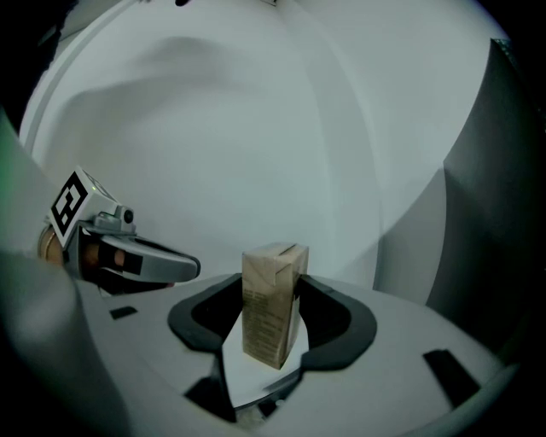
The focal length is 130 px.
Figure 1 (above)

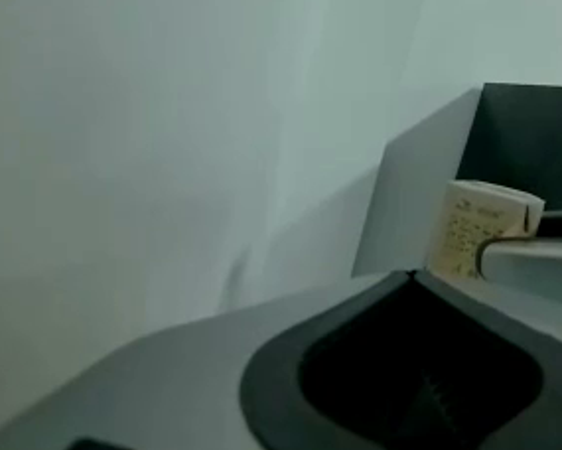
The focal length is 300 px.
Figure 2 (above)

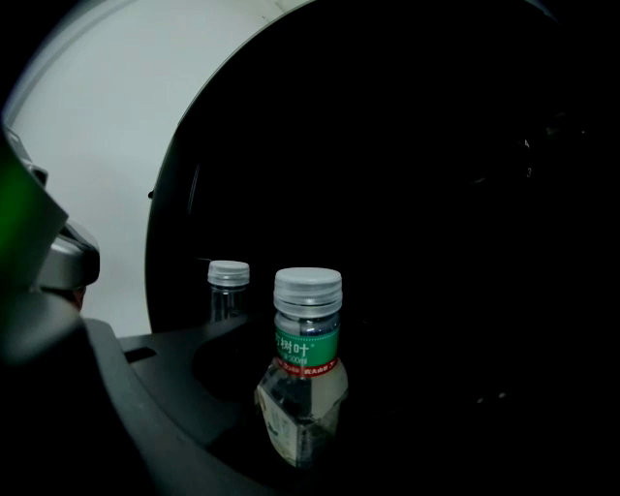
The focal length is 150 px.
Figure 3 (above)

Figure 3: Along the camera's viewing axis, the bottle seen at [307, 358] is seven centimetres out.
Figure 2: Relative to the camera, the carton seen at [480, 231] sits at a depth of sixteen centimetres.
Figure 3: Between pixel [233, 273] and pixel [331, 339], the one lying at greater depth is pixel [233, 273].
